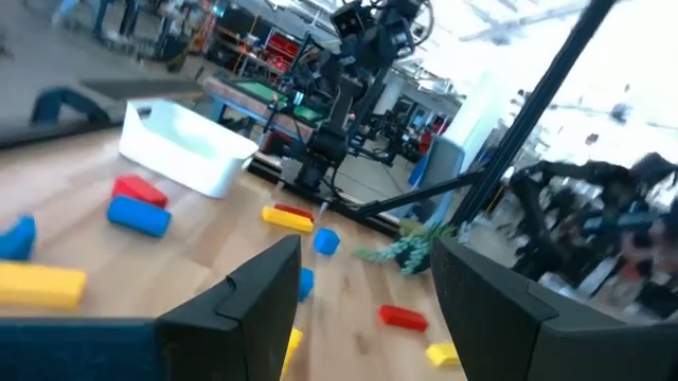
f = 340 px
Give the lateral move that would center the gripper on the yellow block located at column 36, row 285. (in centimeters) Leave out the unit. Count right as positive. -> -24.4
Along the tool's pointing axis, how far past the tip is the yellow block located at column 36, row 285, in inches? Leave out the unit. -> 4.8
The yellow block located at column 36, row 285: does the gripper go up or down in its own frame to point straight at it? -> down
